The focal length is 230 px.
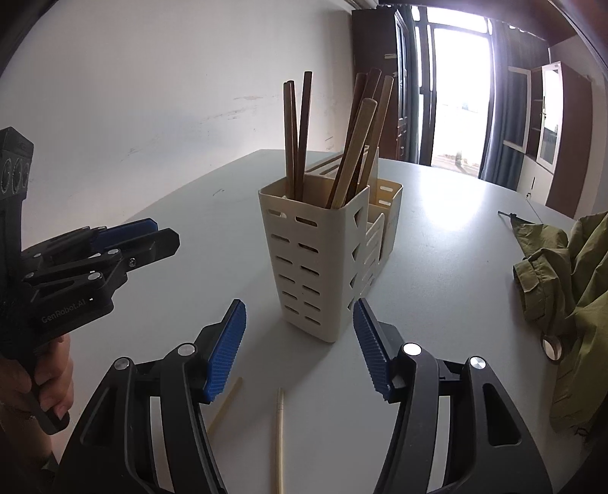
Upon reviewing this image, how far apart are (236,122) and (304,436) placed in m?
1.10

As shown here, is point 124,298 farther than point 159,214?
No

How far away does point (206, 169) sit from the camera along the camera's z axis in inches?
34.33

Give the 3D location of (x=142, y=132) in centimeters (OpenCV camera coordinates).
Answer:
(-54.5, -39.7, 57.3)

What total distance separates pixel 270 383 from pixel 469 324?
24.9 centimetres

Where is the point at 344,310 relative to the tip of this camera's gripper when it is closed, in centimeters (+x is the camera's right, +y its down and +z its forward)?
(3.7, 2.1, 8.6)

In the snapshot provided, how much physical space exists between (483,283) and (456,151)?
304.9cm

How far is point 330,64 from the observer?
4.419 feet

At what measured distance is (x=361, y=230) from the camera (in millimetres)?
188

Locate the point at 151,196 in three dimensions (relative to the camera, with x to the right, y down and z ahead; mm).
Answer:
(-545, -191, 693)

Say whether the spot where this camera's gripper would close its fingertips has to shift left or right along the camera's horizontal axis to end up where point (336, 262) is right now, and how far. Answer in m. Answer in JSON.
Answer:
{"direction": "right", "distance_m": 0.023}

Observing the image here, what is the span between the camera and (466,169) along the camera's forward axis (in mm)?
2438

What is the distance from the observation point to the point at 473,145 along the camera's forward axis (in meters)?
2.19

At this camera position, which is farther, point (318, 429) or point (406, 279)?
point (406, 279)

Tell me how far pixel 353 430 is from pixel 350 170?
217 millimetres

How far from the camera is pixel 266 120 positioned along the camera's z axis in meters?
1.06

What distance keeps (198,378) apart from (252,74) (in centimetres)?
120.8

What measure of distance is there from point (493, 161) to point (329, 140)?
210.1 cm

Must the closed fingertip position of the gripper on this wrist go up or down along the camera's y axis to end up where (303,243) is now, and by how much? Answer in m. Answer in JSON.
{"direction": "up", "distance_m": 0.041}

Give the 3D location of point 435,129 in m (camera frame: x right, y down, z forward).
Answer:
(1.722, -1.569, 2.408)

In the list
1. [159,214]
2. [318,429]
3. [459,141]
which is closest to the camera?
[318,429]

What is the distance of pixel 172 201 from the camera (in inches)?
23.94

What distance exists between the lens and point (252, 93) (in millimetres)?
921

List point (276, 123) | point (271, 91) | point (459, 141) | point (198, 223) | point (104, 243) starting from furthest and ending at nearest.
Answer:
point (459, 141) → point (276, 123) → point (271, 91) → point (198, 223) → point (104, 243)

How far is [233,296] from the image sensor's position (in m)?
0.30

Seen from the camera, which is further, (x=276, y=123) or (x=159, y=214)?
(x=276, y=123)

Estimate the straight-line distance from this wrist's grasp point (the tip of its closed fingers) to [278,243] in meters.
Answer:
0.07
